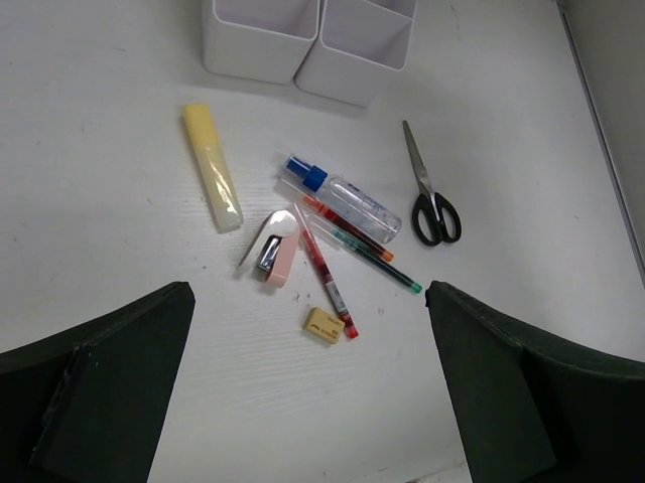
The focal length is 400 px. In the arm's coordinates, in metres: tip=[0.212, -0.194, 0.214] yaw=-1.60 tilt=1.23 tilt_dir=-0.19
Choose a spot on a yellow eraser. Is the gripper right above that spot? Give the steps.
Yellow eraser: at (320, 324)
Going straight down, the gripper lands at: (220, 336)
Offset right in the picture ≈ 0.087 m
Offset up in the picture ≈ 0.012 m
Picture right, in the arm's axes = (cos(yaw), sin(yaw)) = (cos(-1.60), sin(-1.60)) = (-0.029, -1.000)
Picture up, in the arm's axes = (-sin(yaw), cos(yaw)) = (1.000, -0.029)
Move = offset right * picture right + offset up * picture up = 0.087 * (-0.029, -1.000) + 0.012 * (1.000, -0.029) = (0.009, -0.087) m
Target = tip + move = (0.212, -0.194) + (0.009, -0.087) = (0.221, -0.281) m
Distance to move = sqrt(0.009^2 + (-0.087)^2) = 0.087 m
Lined up (within 0.02 m)? 0.087 >= 0.02, so no
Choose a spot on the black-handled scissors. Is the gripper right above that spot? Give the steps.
Black-handled scissors: at (430, 203)
Going straight down, the gripper lands at: (220, 336)
Offset right in the picture ≈ 0.222 m
Offset up in the picture ≈ 0.153 m
Picture right, in the arm's axes = (cos(yaw), sin(yaw)) = (cos(-1.60), sin(-1.60)) = (-0.029, -1.000)
Picture up, in the arm's axes = (-sin(yaw), cos(yaw)) = (1.000, -0.029)
Move = offset right * picture right + offset up * picture up = 0.222 * (-0.029, -1.000) + 0.153 * (1.000, -0.029) = (0.147, -0.226) m
Target = tip + move = (0.212, -0.194) + (0.147, -0.226) = (0.359, -0.420) m
Distance to move = sqrt(0.147^2 + (-0.226)^2) = 0.270 m
Lined up (within 0.02 m)? 0.270 >= 0.02, so no
